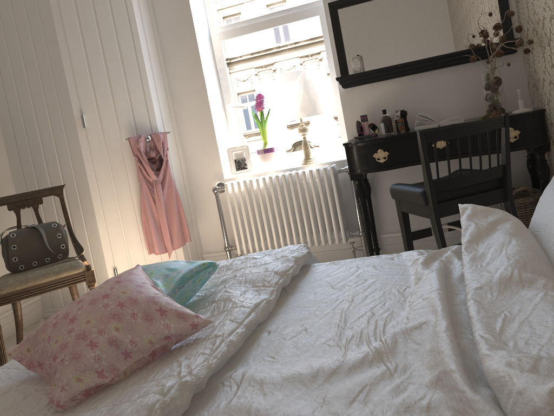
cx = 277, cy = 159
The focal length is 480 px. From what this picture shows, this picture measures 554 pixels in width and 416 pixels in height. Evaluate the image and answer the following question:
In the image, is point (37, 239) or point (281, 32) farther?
point (281, 32)

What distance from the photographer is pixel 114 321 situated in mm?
1069

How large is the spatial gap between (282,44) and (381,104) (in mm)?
912

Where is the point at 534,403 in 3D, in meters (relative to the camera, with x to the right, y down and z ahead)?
(0.30, 0.28, 0.55)

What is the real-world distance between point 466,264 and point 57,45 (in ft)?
9.18

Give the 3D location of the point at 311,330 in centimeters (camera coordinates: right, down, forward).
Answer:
(8, 41, 116)

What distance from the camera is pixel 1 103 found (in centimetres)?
323

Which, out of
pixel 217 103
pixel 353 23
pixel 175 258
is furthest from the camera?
pixel 217 103

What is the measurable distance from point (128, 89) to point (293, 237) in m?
1.50

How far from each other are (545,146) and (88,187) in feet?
8.98

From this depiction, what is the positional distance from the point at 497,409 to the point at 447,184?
5.06 ft

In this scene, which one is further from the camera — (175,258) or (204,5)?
(204,5)

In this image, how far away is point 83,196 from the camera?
3.12 m

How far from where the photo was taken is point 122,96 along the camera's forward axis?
3215 mm

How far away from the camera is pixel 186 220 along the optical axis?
11.0ft

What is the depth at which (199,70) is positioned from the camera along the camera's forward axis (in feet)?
11.4

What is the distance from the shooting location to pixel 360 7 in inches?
122

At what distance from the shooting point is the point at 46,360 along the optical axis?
1.05 metres

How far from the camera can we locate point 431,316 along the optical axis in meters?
1.03

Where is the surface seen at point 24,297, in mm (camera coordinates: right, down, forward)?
(-1294, 701, 2443)

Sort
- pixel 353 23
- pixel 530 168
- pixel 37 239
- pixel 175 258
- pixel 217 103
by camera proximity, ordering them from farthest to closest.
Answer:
pixel 217 103
pixel 175 258
pixel 353 23
pixel 530 168
pixel 37 239

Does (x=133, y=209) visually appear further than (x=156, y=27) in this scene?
No

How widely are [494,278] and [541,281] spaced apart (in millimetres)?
97
